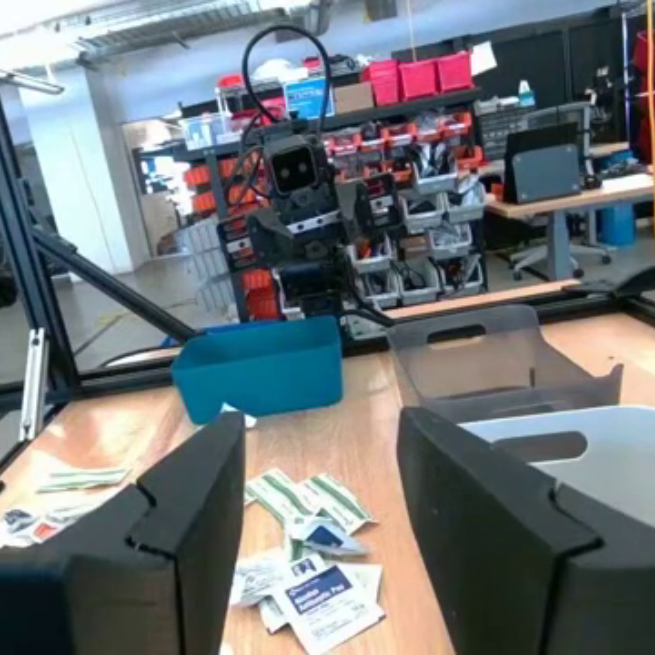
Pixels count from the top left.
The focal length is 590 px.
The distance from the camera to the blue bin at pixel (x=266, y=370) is 61.4 cm.
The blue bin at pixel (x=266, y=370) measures 17.3 cm across.
